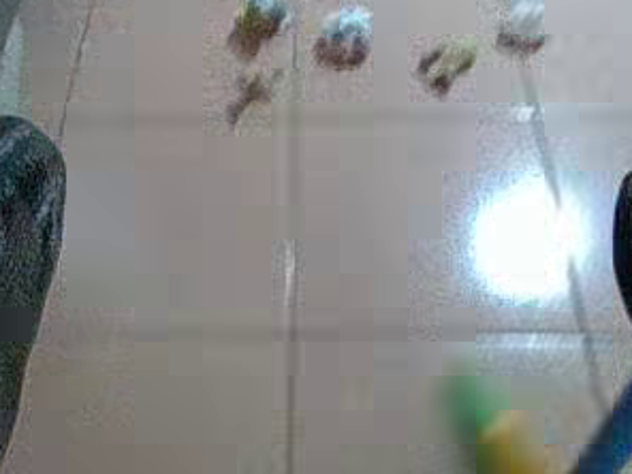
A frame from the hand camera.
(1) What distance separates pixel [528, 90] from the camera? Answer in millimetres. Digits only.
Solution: 1010
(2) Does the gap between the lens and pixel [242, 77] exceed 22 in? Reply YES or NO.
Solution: YES
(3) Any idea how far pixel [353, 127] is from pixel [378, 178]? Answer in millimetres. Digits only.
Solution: 75
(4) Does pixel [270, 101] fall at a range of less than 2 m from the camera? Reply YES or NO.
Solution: YES
